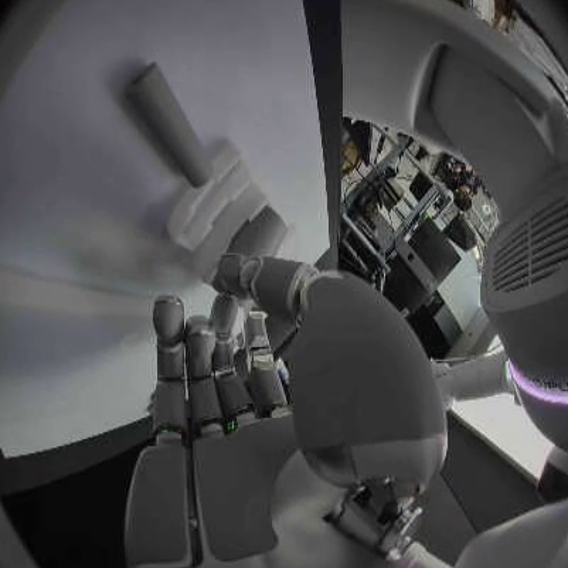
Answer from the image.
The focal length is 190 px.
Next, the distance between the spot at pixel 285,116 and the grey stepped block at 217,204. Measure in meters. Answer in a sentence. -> The segment joining the spot at pixel 285,116 and the grey stepped block at 217,204 has a length of 0.064 m.
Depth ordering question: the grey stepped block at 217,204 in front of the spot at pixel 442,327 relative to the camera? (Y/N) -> Y.
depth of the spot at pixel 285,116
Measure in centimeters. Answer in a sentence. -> Relative to the camera, the spot at pixel 285,116 sits at a depth of 10.9 cm.
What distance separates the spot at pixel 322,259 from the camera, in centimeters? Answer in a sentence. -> The distance between the lens and the spot at pixel 322,259 is 37.1 cm.
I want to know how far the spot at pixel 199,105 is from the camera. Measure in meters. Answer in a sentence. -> The spot at pixel 199,105 lies at roughly 0.072 m from the camera.
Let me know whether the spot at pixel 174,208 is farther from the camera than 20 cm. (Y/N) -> N.
